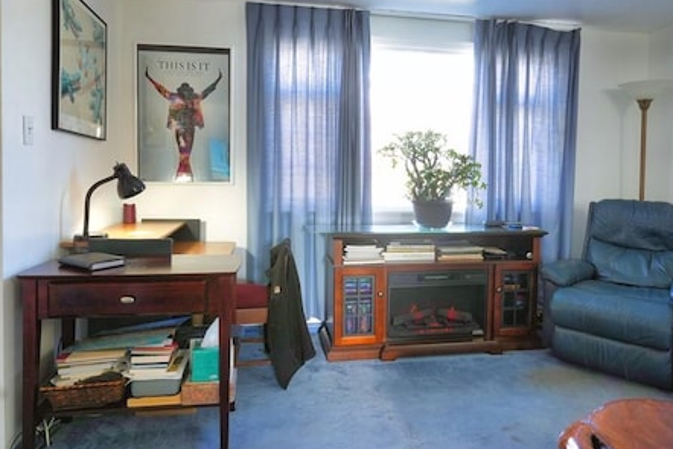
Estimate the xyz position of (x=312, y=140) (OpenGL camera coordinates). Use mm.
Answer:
(-167, 615, -3104)

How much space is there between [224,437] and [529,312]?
7.03ft

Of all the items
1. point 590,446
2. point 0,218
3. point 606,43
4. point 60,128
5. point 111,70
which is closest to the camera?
point 590,446

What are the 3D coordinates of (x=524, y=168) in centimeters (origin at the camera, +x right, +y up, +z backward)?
(148, 45, -334)

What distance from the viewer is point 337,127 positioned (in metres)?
3.11

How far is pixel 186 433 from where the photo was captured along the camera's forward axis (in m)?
2.05

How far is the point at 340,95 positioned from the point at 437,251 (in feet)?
4.30

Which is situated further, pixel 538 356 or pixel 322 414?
pixel 538 356

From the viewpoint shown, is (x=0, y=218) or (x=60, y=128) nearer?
(x=0, y=218)

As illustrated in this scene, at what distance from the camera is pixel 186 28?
3007mm

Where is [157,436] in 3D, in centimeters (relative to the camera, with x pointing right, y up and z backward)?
(-78, -92, -203)

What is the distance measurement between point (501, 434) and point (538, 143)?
2239 millimetres

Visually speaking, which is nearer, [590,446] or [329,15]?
[590,446]

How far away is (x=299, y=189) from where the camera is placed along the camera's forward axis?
314cm

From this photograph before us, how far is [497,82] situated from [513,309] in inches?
66.6

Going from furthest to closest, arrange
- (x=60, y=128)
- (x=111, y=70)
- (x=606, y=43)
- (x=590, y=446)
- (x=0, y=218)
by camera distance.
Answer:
(x=606, y=43) → (x=111, y=70) → (x=60, y=128) → (x=0, y=218) → (x=590, y=446)

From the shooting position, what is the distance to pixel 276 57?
9.82ft

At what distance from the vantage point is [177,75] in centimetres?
304

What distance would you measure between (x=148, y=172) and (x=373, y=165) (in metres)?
1.63

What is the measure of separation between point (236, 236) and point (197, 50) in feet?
4.46

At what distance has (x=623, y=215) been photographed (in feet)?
9.85

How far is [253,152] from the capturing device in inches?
121

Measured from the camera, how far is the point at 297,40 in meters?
3.00
